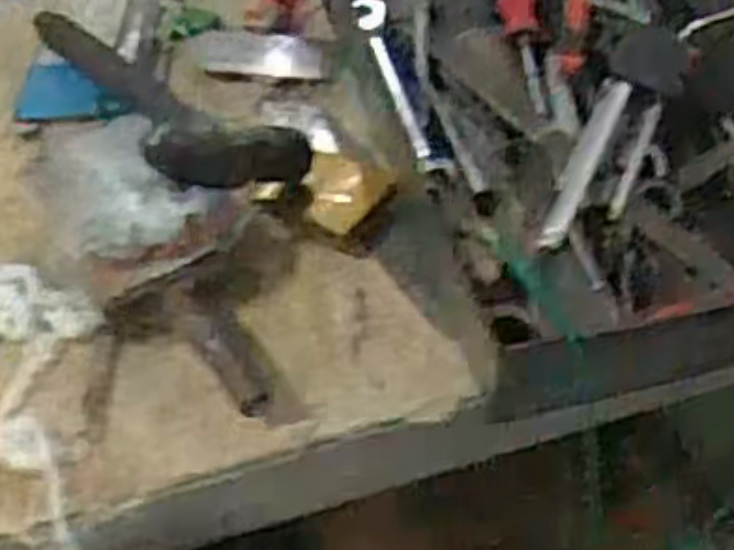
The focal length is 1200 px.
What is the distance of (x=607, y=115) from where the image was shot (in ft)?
2.257

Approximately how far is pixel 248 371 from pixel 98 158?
16.5 centimetres

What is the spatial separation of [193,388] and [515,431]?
0.600 feet

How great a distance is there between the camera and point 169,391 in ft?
2.178

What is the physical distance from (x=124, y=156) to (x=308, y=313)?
142mm

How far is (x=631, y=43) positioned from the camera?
0.763 m

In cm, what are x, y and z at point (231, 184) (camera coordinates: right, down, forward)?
(-8.0, -5.4, 70.5)

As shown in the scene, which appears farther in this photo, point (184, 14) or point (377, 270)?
point (184, 14)

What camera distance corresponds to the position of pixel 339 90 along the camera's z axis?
845 millimetres

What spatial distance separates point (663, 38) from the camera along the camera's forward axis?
2.509 ft

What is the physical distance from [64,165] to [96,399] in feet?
0.489

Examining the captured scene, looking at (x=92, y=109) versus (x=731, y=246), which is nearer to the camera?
(x=731, y=246)

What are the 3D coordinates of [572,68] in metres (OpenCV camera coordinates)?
(0.130, -0.131, 0.754)

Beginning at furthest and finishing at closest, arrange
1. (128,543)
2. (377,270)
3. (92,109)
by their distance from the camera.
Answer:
(92,109) > (377,270) > (128,543)

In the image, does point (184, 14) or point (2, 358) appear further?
point (184, 14)

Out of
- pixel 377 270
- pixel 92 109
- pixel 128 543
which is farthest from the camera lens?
pixel 92 109

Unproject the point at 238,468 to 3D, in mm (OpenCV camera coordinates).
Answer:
(-68, 103, 640)

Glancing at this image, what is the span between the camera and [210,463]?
0.635 metres

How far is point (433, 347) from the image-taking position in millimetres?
692

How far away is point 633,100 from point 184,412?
32.0 centimetres

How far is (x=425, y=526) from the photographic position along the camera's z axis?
992 mm

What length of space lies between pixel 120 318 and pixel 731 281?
0.337 meters

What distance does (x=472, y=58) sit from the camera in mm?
761
